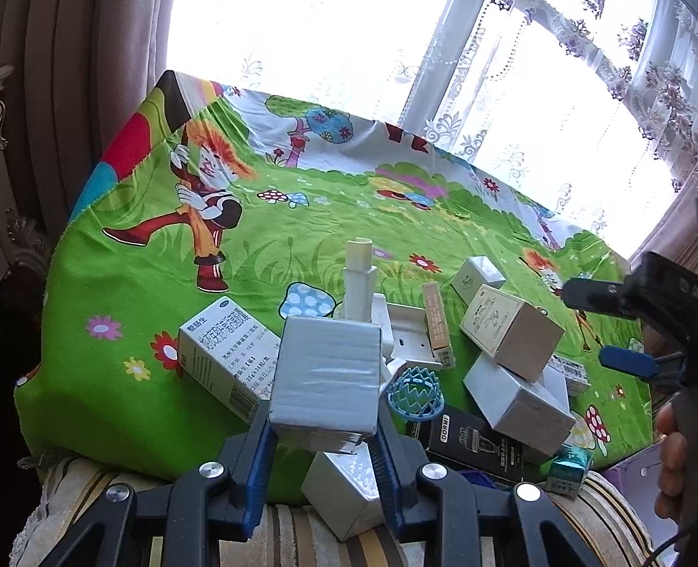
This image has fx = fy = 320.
nearest pick (the point at [569, 211], the point at [479, 82]): The point at [479, 82]
far object the point at [473, 496] vs the point at [389, 241]: The point at [389, 241]
deeper of the point at [124, 200] and the point at [235, 130]: The point at [235, 130]
the point at [394, 81] observed depth: 24.8 inches
range the point at [389, 241] to the point at [473, 496]: 13.6 inches
distance between the point at [124, 200] and the point at [394, 81]: 25.1 inches
the point at [235, 130]–the point at [479, 82] distance: 22.1 inches
